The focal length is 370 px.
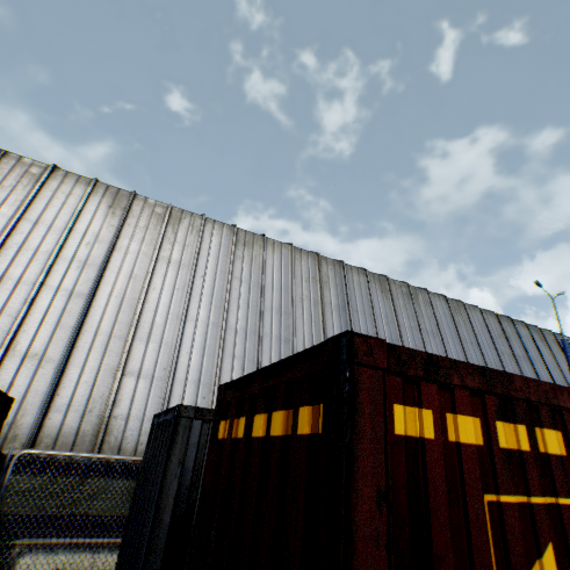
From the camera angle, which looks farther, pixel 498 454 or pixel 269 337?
pixel 269 337

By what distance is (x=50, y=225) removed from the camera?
512 inches

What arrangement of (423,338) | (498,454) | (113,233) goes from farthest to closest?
(423,338), (113,233), (498,454)

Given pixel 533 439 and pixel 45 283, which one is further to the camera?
pixel 45 283

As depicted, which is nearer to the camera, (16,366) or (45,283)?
(16,366)

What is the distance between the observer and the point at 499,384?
8.83ft

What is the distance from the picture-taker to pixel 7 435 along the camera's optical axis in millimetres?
9729

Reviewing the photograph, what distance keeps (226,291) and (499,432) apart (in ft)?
41.5

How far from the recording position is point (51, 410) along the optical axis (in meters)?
10.4

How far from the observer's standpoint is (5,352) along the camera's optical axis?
10.6 m

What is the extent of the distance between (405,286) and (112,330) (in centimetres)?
1462

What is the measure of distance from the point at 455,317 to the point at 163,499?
18859 mm

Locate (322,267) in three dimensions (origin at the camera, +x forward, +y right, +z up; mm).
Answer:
(17999, 1865, 896)

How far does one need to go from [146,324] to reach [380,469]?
11.8 m

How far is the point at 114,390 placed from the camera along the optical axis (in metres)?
11.1

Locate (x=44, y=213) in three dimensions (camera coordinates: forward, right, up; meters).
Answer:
(13.17, -8.18, 2.52)

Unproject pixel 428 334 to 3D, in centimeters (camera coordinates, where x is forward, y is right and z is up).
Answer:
(1887, 744, -251)

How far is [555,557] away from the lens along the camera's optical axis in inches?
94.0

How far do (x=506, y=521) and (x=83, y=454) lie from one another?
8.03m

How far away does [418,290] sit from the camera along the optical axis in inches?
810

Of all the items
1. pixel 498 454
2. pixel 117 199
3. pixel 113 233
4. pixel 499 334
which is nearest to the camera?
pixel 498 454

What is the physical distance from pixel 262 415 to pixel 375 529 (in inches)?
53.2

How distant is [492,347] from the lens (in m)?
20.8
